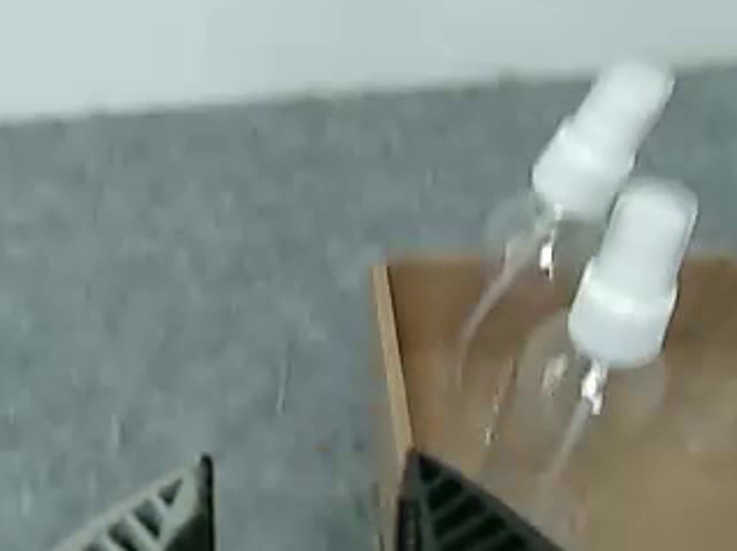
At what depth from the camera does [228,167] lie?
40.0 cm

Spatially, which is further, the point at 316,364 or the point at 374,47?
the point at 374,47

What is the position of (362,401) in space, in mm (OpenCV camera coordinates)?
(-2, 41, 335)

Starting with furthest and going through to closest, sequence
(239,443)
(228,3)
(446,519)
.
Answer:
(228,3) → (239,443) → (446,519)

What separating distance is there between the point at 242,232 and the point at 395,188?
0.212 feet

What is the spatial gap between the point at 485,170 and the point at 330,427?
0.465 feet

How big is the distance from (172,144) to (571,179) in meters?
0.19

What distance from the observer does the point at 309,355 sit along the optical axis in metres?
0.34

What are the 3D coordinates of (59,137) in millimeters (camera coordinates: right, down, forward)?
(-122, -54, 411)

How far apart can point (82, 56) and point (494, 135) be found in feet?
0.61

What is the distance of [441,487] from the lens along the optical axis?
11.9cm

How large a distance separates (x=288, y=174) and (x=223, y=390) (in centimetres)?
10.2

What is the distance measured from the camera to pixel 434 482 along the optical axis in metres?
0.12

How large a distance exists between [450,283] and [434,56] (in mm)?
171

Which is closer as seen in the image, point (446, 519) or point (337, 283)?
point (446, 519)

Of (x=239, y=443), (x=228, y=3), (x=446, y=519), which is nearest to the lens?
(x=446, y=519)

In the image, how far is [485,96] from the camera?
0.45 metres

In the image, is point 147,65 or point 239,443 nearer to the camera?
point 239,443

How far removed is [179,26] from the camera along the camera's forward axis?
46.3 cm

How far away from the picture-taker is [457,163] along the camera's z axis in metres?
0.42

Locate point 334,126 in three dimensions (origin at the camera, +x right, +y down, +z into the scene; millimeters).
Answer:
(-14, -60, 423)

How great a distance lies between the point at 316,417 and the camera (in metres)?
0.33

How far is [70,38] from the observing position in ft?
1.50
